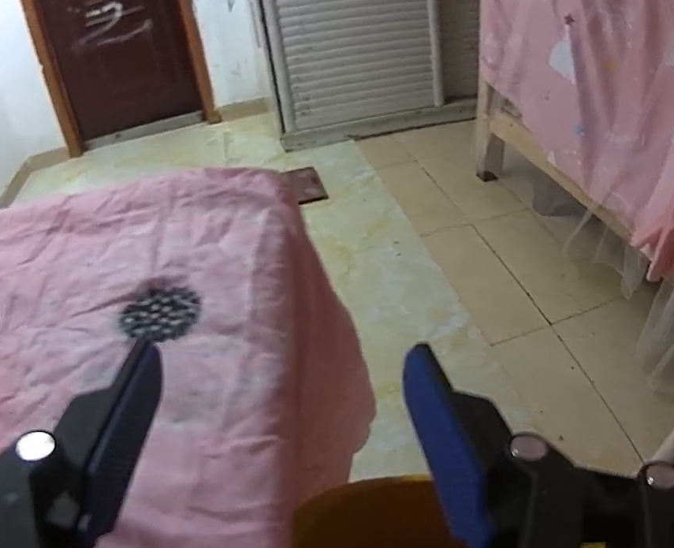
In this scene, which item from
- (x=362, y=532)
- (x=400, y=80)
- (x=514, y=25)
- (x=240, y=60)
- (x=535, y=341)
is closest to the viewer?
(x=362, y=532)

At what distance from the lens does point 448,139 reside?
2.086 meters

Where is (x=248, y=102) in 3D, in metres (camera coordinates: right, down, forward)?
(-0.483, -0.960, 2.564)

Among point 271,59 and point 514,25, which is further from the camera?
point 271,59

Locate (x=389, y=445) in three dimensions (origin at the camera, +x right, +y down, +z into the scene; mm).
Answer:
(120, 376, 1017)

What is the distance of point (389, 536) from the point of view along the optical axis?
1.078ft

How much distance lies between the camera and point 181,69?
2415 millimetres

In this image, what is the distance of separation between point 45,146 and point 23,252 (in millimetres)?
2612

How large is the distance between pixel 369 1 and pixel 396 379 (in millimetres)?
1542

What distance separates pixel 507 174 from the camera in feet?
5.797

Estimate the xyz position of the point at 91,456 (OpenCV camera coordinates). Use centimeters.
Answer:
(-4.1, 3.3, 7.2)

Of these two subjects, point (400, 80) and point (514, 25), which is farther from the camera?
point (400, 80)

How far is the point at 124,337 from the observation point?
0.250 metres

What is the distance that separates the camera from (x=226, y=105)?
100.50 inches

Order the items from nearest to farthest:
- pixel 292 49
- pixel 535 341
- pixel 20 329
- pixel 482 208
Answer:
pixel 20 329
pixel 535 341
pixel 482 208
pixel 292 49

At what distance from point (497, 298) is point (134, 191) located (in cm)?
114.3

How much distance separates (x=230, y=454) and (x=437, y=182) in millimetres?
1737

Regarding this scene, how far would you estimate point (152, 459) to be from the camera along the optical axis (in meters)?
0.189

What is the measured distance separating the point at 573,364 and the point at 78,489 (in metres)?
1.236

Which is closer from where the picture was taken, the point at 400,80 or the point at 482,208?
the point at 482,208

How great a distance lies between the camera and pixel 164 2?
2.183 m

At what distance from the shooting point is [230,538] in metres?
0.164
